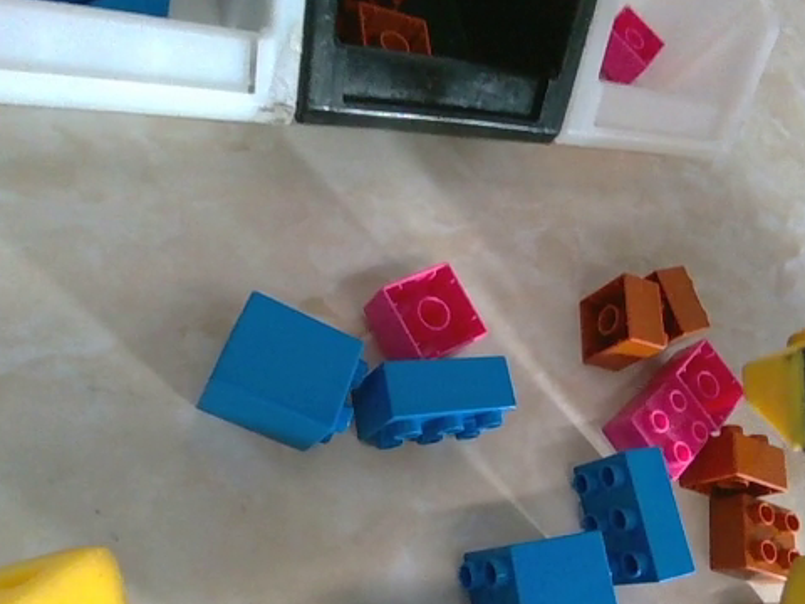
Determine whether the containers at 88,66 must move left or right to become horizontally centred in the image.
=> right
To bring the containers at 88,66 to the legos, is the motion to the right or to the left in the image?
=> right
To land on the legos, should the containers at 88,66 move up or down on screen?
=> down
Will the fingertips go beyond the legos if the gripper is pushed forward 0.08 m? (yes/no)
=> No.
